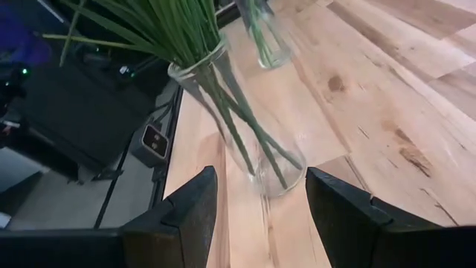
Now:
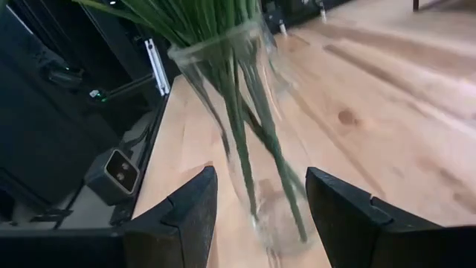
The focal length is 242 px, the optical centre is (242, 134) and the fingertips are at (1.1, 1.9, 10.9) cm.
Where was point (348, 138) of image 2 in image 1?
[332, 104]
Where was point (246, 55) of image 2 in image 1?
[222, 64]
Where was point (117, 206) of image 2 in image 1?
[155, 168]
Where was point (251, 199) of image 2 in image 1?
[246, 162]
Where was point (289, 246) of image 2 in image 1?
[276, 191]
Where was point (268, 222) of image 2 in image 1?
[264, 175]
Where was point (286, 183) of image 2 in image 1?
[266, 148]
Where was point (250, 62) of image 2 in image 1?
[226, 68]
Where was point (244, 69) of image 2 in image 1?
[222, 73]
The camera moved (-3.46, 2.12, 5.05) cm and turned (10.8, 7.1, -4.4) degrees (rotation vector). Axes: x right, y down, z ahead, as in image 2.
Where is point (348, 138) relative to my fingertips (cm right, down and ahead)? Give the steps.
Same point in image 1: (332, 104)
Lens distortion: small
Without the rotation = (332, 104) rotated by (-10.8, -7.1, 4.4) degrees = (299, 156)
Parallax in x = 299 - 348 = -49 px
Pixels from centre = 299 - 242 = 57 px
Depth = (focal length * move right - pixels from centre * move ahead) / parallax = (242 * (-3.46) - 57 * 5.05) / (-49) = (-837.32 - 287.85) / (-49) = -1125.17 / (-49) = 23.0 cm
Right of the camera = (x - centre x) * depth / focal length = (348 - 242) * 23.0 / 242 = 10.1 cm
Down from the camera = (y - centre y) * depth / focal length = (138 - 134) * 23.0 / 242 = 0.4 cm
Offset = (right, down, depth) - fingertips = (10.1, 0.4, 23.0) - (1.1, 1.9, 10.9) = (9.0, -1.5, 12.1) cm
Would closing now pinch that exact spot? no
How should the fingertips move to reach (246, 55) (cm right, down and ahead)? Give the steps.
Same point in image 1: (222, 64)
Lens distortion: small
Without the rotation = (222, 64) rotated by (-10.8, -7.1, 4.4) degrees = (196, 108)
Parallax in y = 108 - 55 = 53 px
Pixels from centre = 108 - 134 = -26 px
Depth = (focal length * move down - pixels from centre * move ahead) / parallax = (242 * 2.12 - (-26) * 5.05) / 53 = (513.04 - (-131.3)) / 53 = 644.34 / 53 = 12.2 cm
Right of the camera = (x - centre x) * depth / focal length = (246 - 242) * 12.2 / 242 = 0.2 cm
Down from the camera = (y - centre y) * depth / focal length = (55 - 134) * 12.2 / 242 = -4.0 cm
Offset = (right, down, depth) - fingertips = (0.2, -4.0, 12.2) - (1.1, 1.9, 10.9) = (-0.9, -5.9, 1.3) cm
Would closing now pinch that exact spot? no
